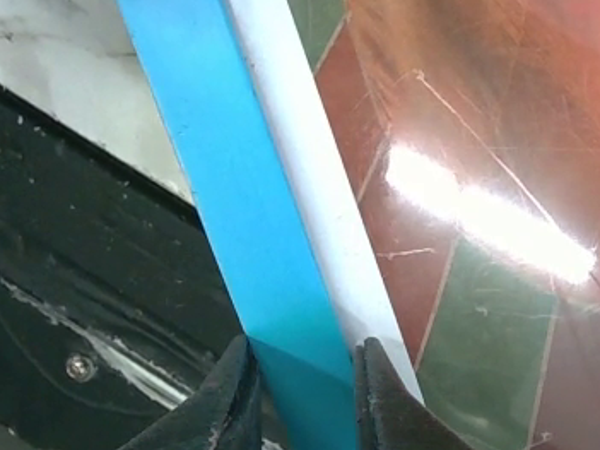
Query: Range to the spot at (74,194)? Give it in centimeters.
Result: 25.3 cm
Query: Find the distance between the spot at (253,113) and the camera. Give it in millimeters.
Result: 133 mm
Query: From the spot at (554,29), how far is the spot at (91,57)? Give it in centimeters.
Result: 16.0 cm
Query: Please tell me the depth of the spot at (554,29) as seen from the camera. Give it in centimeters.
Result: 14.0 cm
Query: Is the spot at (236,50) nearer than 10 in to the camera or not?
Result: yes
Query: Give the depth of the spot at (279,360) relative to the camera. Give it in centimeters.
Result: 12.6 cm
